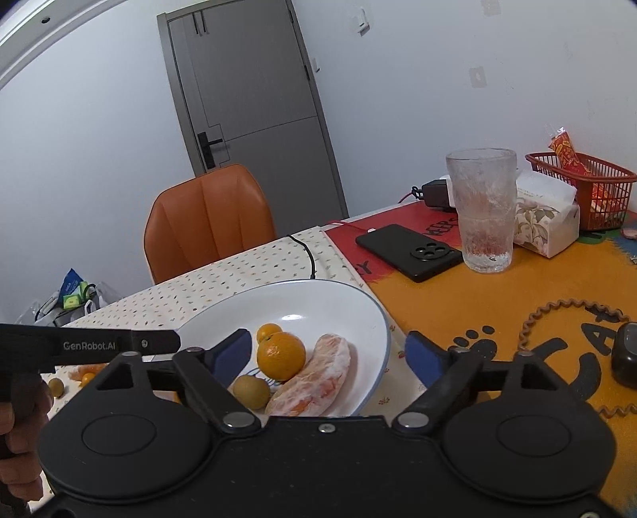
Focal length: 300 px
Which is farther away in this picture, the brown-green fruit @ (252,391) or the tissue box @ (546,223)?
The tissue box is farther.
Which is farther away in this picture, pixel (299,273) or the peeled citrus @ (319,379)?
Pixel (299,273) is farther.
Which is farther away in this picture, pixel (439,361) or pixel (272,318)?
Pixel (272,318) is farther.
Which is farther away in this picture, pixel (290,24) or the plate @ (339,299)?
Pixel (290,24) is farther.
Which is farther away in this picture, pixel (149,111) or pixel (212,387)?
Pixel (149,111) is farther.
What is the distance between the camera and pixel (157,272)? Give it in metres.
Pixel (157,272) sits about 0.900 meters away.
